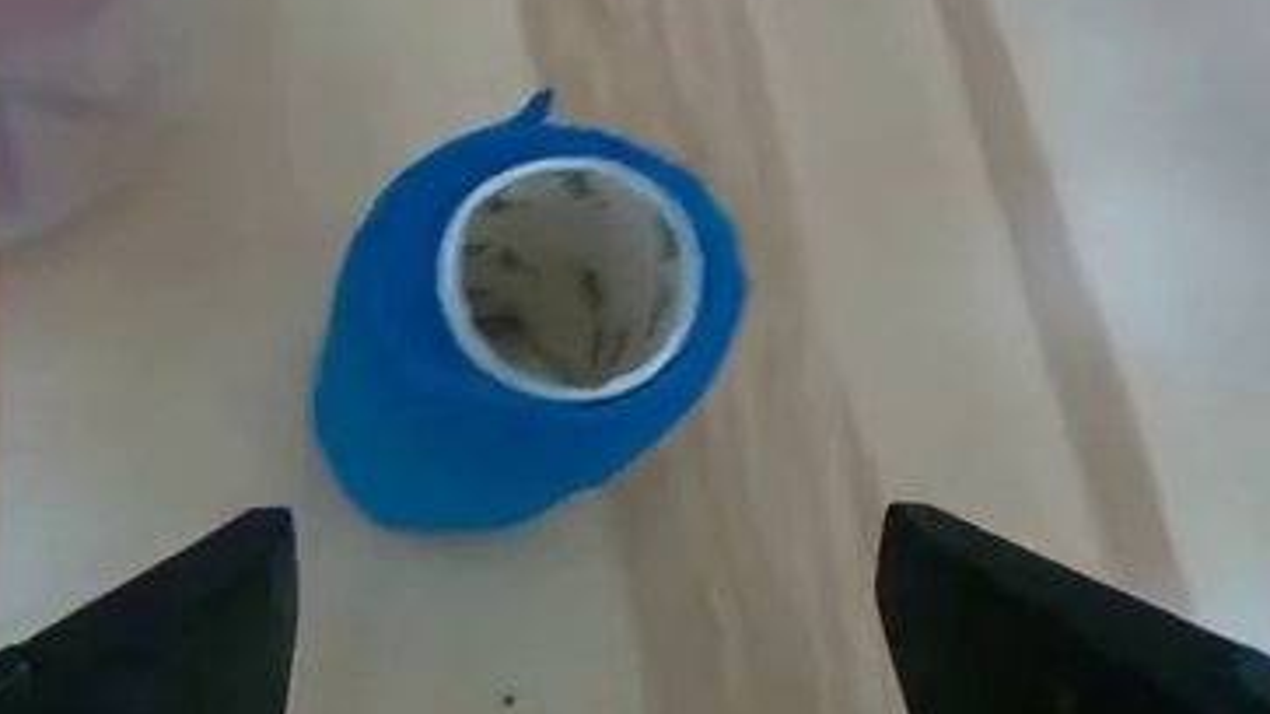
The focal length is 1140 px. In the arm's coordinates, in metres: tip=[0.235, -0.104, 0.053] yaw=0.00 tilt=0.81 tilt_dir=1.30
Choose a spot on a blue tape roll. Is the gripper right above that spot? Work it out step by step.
Blue tape roll: pixel (456, 453)
Spot straight below the gripper: (453, 665)
Gap right in the image: about -0.009 m
Gap up in the image: about 0.018 m
Image right, in the arm's axes = (cos(yaw), sin(yaw)) = (cos(0.00), sin(0.00)) = (1.000, 0.000)
Image up, in the arm's axes = (-sin(yaw), cos(yaw)) = (0.000, 1.000)
Move = gap right * image right + gap up * image up = -0.009 * (1.000, 0.000) + 0.018 * (0.000, 1.000) = (-0.009, 0.018) m
Target = tip + move = (0.235, -0.104) + (-0.009, 0.018) = (0.226, -0.086) m
Length of the move = sqrt((-0.009)^2 + 0.018^2) = 0.02012 m
Lined up (within 0.02 m)? 0.02012 >= 0.02, so no
